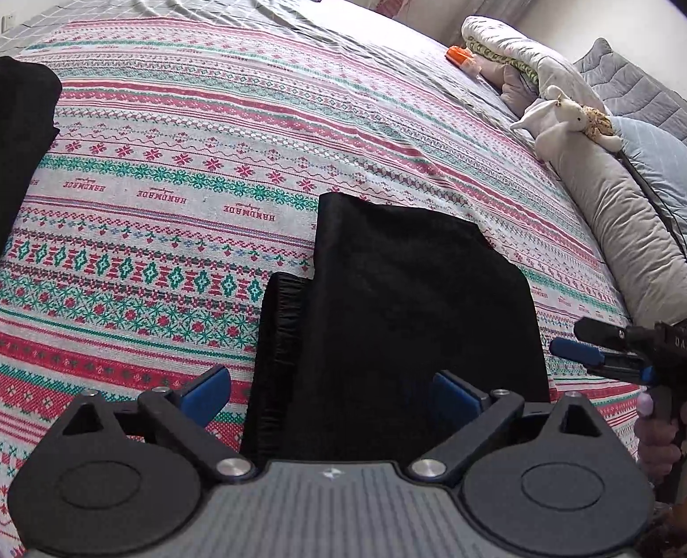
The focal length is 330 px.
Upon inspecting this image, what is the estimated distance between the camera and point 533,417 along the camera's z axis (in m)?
0.08

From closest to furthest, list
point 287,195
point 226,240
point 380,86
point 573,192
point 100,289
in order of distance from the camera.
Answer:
point 100,289, point 226,240, point 287,195, point 380,86, point 573,192

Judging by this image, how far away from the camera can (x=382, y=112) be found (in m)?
0.39

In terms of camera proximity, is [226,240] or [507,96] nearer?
[226,240]

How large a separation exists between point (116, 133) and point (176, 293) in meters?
0.16

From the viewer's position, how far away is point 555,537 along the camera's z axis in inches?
1.30

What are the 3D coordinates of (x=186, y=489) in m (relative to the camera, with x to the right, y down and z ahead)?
(-0.029, 0.038, 0.047)

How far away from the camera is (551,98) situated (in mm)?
682

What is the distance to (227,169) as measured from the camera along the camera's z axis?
235mm

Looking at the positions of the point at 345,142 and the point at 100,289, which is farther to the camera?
the point at 345,142

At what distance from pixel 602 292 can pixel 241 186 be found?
622 millimetres

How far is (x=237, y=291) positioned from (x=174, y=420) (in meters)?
0.12

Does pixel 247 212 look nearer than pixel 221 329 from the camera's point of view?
No

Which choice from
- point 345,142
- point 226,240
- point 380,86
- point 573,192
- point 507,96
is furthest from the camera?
point 507,96

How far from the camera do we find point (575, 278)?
1.413ft

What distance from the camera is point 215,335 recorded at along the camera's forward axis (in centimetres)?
17.1

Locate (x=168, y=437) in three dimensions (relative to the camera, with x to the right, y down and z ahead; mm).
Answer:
(-42, 37, 65)

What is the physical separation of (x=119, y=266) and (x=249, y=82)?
256 mm

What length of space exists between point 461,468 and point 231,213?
0.21m

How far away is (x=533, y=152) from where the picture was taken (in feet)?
2.38

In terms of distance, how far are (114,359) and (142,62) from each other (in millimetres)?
327

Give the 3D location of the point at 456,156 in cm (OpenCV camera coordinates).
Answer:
(15.8, -17.3, 42.5)

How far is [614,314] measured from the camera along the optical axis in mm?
469
